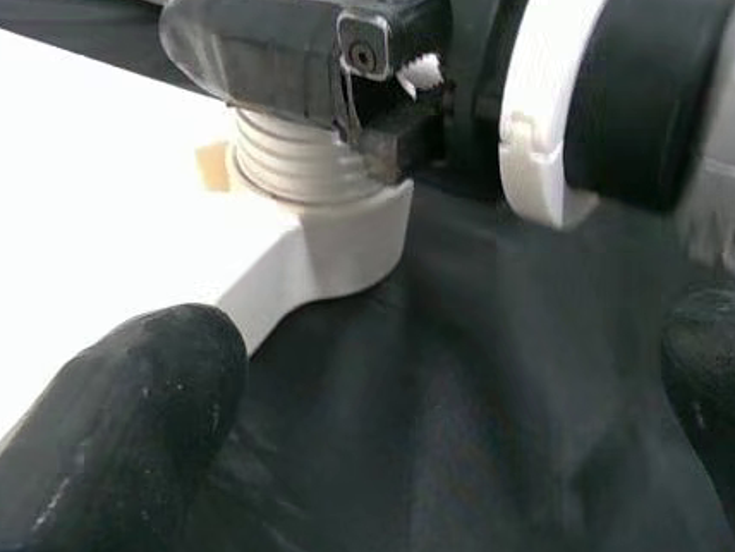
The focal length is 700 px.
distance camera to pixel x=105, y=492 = 6.3 centimeters.
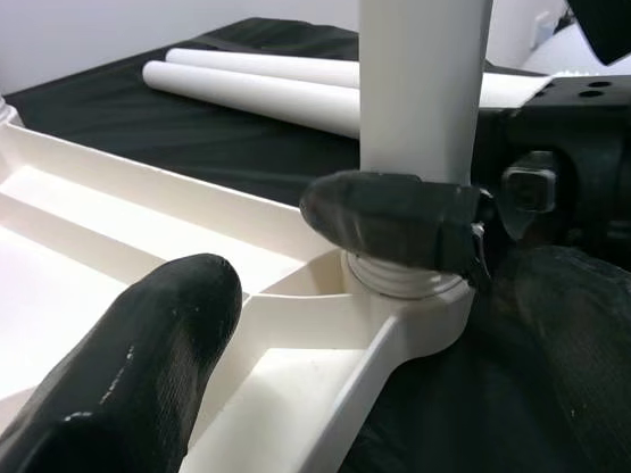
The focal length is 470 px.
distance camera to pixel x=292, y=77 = 36.1 centimeters.
